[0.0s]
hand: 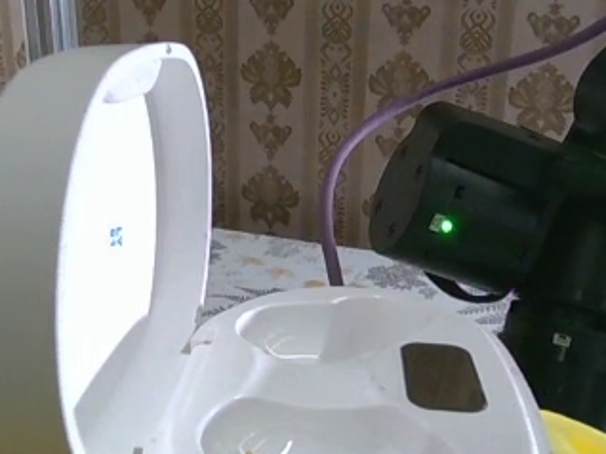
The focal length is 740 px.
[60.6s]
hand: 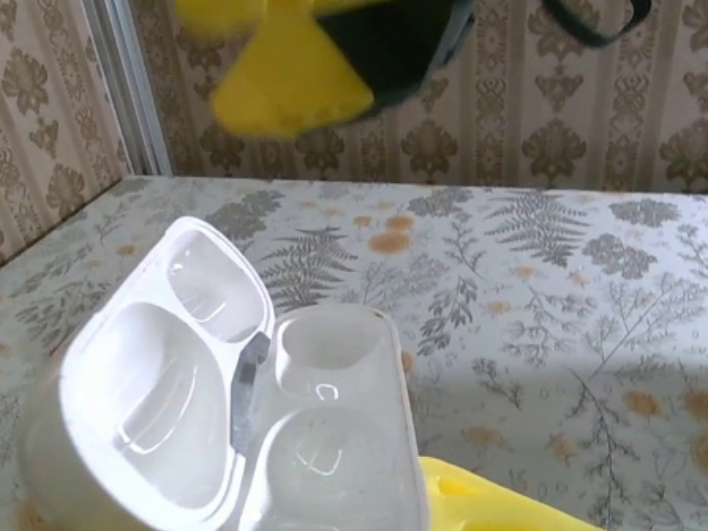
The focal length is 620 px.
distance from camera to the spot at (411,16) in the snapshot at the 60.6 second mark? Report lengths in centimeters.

Around 22.5cm

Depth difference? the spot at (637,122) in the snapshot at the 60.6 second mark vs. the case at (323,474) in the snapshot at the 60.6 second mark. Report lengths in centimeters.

Around 59.5cm

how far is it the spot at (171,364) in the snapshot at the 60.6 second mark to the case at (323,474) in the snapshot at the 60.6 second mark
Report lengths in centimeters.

Around 2.1cm

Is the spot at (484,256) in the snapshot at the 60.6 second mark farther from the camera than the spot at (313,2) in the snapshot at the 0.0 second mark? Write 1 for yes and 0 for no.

0

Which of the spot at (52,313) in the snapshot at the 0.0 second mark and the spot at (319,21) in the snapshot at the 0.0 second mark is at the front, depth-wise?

The spot at (52,313) in the snapshot at the 0.0 second mark

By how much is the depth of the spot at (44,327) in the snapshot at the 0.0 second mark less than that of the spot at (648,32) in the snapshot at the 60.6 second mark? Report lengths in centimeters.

55.0cm

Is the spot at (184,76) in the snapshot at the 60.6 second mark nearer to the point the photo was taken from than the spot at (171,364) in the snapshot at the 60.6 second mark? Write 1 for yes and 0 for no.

0

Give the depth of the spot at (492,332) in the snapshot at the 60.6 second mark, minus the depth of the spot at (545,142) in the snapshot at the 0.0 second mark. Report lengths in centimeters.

16.3cm

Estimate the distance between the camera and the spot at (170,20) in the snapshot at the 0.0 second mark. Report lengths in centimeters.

Around 79.9cm

